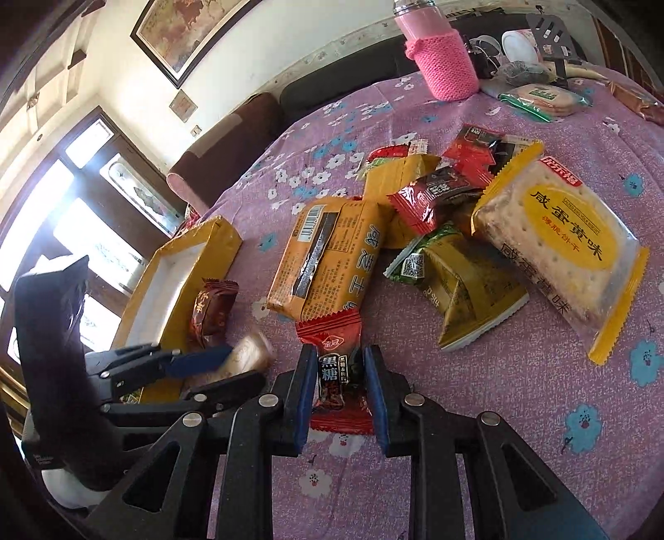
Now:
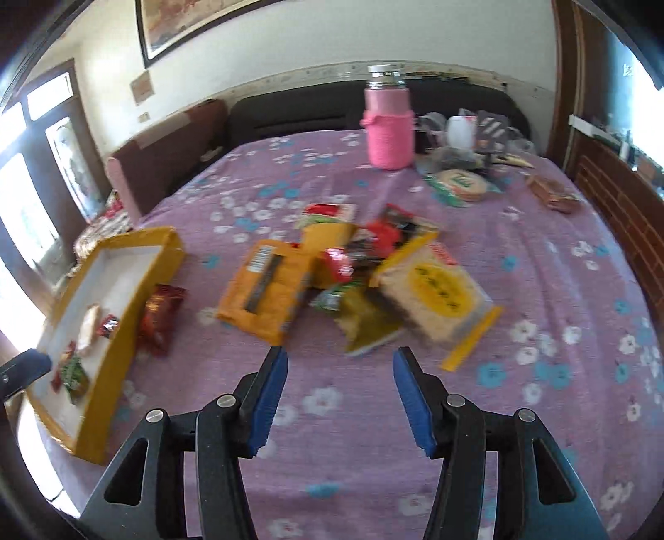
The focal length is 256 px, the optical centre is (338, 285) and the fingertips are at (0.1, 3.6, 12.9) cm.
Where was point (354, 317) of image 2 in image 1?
[449, 285]
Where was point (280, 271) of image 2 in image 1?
[335, 232]
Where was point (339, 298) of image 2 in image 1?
[423, 258]
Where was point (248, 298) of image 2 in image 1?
[298, 277]
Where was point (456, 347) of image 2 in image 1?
[606, 320]
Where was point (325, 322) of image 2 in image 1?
[406, 300]
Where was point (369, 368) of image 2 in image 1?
[481, 367]
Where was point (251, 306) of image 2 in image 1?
[302, 287]
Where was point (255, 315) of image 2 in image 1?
[307, 299]
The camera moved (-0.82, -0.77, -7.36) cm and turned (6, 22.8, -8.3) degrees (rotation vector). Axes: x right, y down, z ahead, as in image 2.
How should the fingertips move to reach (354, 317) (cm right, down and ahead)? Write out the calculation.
Match in image 1: (449, 285)
Lens distortion: too large to triangulate
Depth ≈ 19.0 cm
Right of the camera = (x − centre x) × depth / focal length = (354 − 338) × 19.0 / 256 = 1.2 cm
Down from the camera = (y − centre y) × depth / focal length = (317 − 285) × 19.0 / 256 = 2.4 cm
From the fingertips = (right, down, depth) − fingertips = (1.2, 2.4, 19.0) − (0.1, 3.6, 12.9) = (1.1, -1.2, 6.1) cm
Between the fingers? no
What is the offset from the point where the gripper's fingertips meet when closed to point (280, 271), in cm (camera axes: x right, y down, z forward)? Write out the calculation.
Match in image 1: (335, 232)
Lens distortion: small
Corrected for the turn = (335, 232) rotated by (-6, -22.8, 8.3) degrees = (235, 249)
Parallax in x = 235 − 280 = -45 px
Pixels from centre = 235 − 338 = -103 px
Depth = (focal length × move right − pixels from centre × move ahead) / parallax = (256 × (-0.82) − (-103) × (-7.36)) / (-45) = (-209.92 − 758.08) / (-45) = -968 / (-45) = 21.5 cm
Right of the camera ≈ -5.0 cm
Down from the camera ≈ -1.3 cm
From the fingertips = (right, down, depth) − fingertips = (-5.0, -1.3, 21.5) − (0.1, 3.6, 12.9) = (-5.1, -4.9, 8.6) cm
Between the fingers? no
